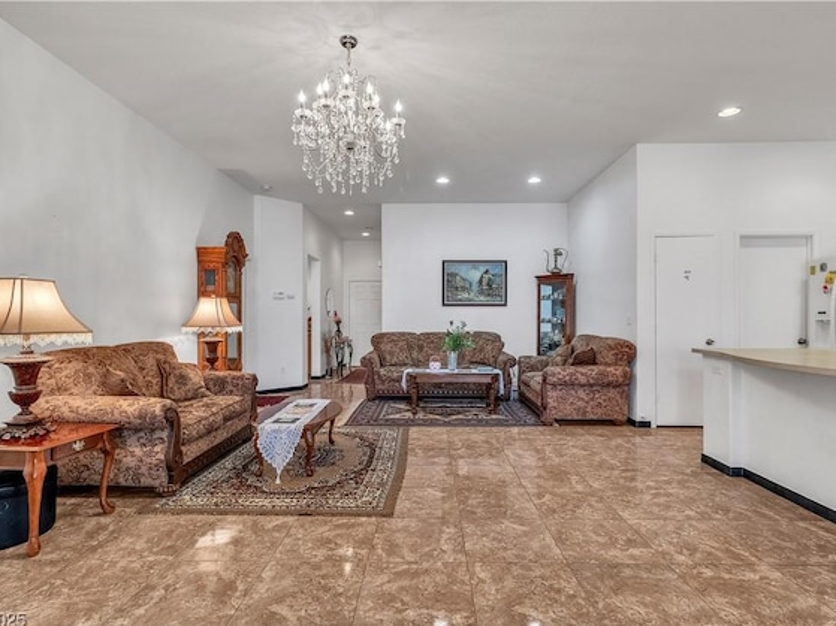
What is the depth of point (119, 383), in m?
3.080
